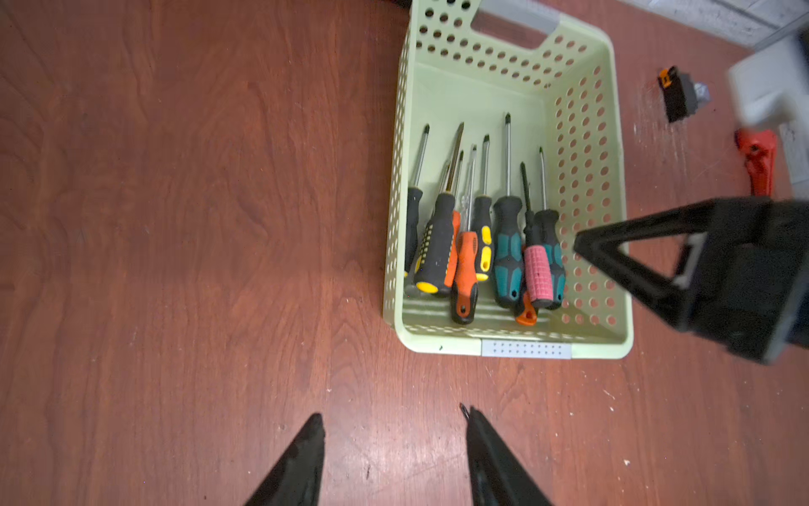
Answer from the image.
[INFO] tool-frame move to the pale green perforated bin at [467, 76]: 8.1 cm to the right, then 11.5 cm up, then 33.1 cm forward
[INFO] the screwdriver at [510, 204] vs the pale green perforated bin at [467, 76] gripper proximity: The screwdriver
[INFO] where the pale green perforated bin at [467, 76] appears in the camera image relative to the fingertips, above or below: Above
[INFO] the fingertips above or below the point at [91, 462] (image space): Above
